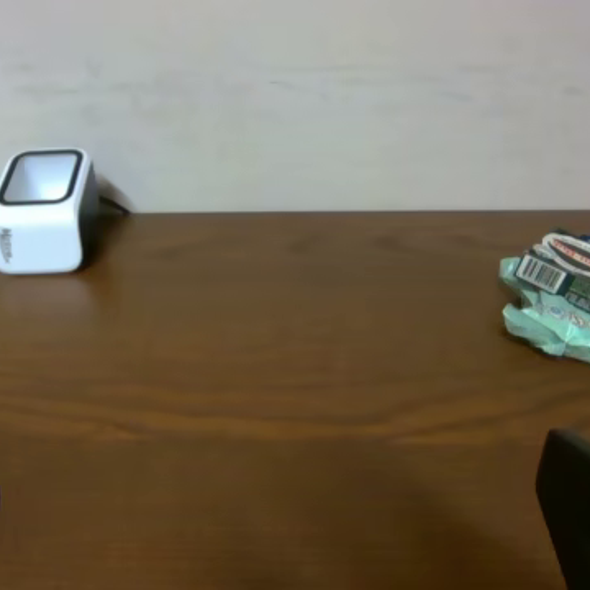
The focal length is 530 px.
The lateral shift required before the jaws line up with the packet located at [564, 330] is 213 millimeters to the right.
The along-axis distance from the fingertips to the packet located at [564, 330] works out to 254 millimeters.
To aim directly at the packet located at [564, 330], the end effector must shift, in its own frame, down.
